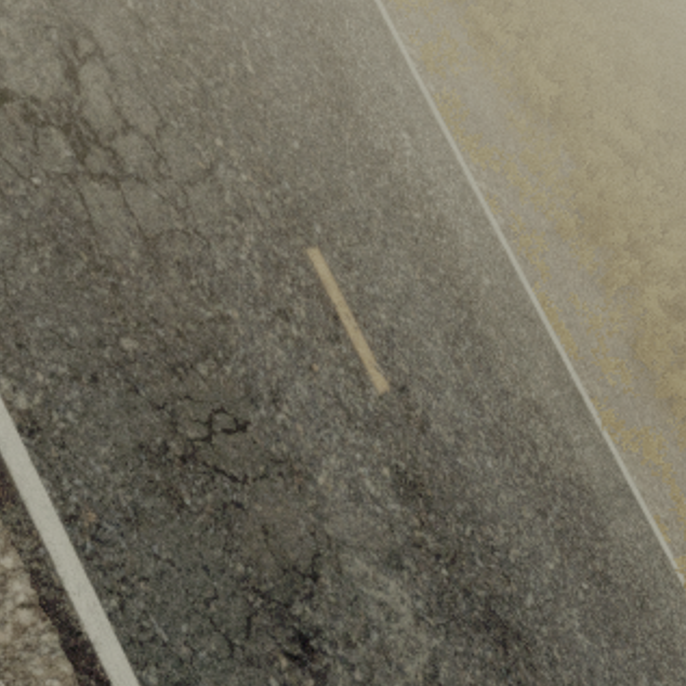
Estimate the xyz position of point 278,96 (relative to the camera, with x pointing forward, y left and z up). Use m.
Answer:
(8.83, 0.73, 2.78)

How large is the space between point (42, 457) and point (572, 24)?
1459cm

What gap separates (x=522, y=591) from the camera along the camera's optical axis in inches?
284

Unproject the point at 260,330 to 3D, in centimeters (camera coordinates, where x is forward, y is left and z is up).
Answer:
(704, 79, 7)

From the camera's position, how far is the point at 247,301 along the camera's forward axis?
280 inches

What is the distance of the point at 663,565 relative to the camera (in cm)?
895

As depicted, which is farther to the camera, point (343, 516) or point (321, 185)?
point (321, 185)

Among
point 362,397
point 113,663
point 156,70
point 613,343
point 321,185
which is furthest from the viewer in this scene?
point 613,343

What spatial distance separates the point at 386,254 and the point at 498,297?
1.92 meters

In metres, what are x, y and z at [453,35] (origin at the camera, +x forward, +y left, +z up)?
(12.55, -1.89, 4.95)

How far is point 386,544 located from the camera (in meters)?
6.58

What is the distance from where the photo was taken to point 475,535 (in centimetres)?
724

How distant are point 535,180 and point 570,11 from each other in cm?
539

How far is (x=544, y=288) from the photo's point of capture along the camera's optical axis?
1070cm

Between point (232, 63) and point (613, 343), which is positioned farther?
point (613, 343)

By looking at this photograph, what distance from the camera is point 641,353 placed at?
11173 millimetres

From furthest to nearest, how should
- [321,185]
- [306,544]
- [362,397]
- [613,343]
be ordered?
[613,343] → [321,185] → [362,397] → [306,544]

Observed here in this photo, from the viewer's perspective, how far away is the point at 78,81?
24.1 feet

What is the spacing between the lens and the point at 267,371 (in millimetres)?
6839

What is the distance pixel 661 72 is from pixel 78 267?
1578 cm

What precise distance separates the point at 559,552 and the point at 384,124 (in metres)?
6.03

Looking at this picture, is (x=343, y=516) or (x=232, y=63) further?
(x=232, y=63)

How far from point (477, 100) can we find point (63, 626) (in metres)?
10.2
